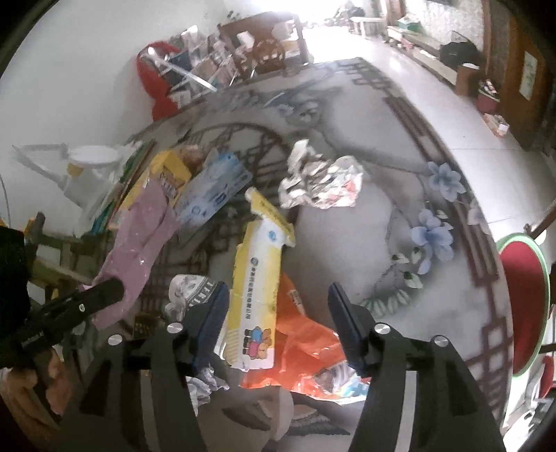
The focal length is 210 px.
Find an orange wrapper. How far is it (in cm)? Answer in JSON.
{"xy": [306, 344], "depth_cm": 13.2}
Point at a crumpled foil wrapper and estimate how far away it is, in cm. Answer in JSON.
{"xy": [320, 181], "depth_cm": 19.7}
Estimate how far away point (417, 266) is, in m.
0.18
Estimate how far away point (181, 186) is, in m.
0.27
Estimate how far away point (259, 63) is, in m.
0.85
